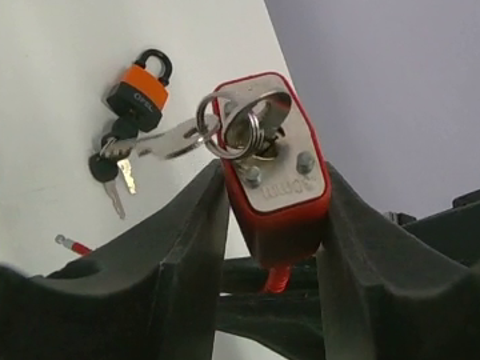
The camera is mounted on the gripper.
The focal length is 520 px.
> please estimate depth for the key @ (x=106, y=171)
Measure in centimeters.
39.8 cm.
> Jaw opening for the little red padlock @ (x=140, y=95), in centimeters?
4.2 cm.
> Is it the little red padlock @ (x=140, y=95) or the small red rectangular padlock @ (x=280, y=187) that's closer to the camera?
The small red rectangular padlock.
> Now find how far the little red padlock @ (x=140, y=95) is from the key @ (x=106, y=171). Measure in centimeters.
6.8 cm.
